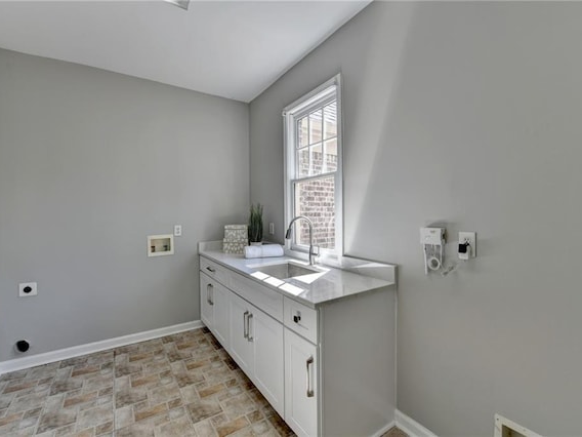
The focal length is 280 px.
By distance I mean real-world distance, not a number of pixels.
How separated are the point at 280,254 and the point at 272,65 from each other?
178 cm

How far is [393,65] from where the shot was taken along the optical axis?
5.56 ft

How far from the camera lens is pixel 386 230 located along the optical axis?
175 cm

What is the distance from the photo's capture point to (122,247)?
2.84 metres

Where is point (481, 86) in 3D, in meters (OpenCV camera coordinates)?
(0.90, -0.62, 1.29)

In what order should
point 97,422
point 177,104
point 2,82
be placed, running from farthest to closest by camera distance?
point 177,104 → point 2,82 → point 97,422

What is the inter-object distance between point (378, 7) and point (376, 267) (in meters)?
1.65

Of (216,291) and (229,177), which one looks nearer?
(216,291)

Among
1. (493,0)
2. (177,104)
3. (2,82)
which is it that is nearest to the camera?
(493,0)

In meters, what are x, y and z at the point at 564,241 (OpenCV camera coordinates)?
(1.05, 0.09, 1.04)

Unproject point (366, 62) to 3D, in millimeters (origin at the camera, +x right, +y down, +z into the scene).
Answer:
(506, -1044, 1866)

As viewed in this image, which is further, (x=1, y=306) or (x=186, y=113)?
(x=186, y=113)

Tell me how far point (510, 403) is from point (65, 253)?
334cm

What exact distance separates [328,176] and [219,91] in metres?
1.78

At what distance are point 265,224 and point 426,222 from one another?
1.99 m

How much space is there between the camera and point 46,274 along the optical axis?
2550 millimetres

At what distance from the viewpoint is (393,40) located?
1693 mm

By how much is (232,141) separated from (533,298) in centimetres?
312

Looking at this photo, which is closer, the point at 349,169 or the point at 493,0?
the point at 493,0

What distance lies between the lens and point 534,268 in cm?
112

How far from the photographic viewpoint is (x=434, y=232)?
1432mm

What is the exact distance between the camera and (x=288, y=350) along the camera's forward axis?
1595 mm

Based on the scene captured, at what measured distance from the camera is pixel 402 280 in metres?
1.66
